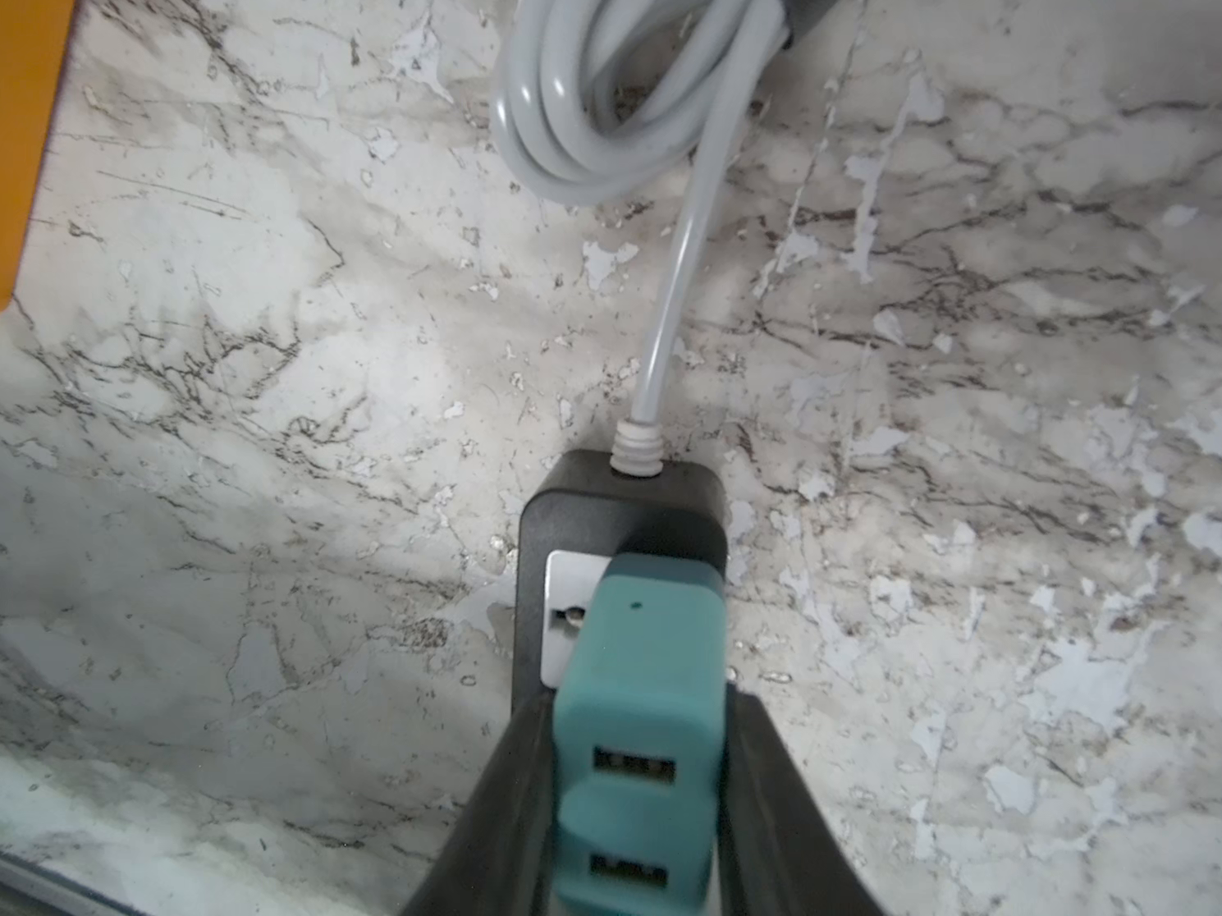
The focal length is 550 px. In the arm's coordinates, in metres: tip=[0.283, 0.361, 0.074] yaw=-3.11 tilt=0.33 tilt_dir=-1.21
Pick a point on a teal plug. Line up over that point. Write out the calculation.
Teal plug: pixel (642, 698)
Spot straight below the gripper: (649, 570)
Offset right in the picture: about 0.004 m
Offset up in the picture: about 0.016 m (as if seen from straight overhead; perspective puts the point's pixel below the landing spot)
Picture right, in the arm's axes = (cos(yaw), sin(yaw)) = (cos(-3.11), sin(-3.11)) = (-1.000, -0.032)
Picture up, in the arm's axes = (-sin(yaw), cos(yaw)) = (0.032, -1.000)
Move = offset right * picture right + offset up * picture up = 0.004 * (-1.000, -0.032) + 0.016 * (0.032, -1.000) = (-0.003, -0.016) m
Target = tip + move = (0.283, 0.361) + (-0.003, -0.016) = (0.280, 0.345) m
Distance to move = sqrt((-0.003)^2 + (-0.016)^2) = 0.016 m
Lined up before the move (within 0.02 m)? 0.016 < 0.02, so yes
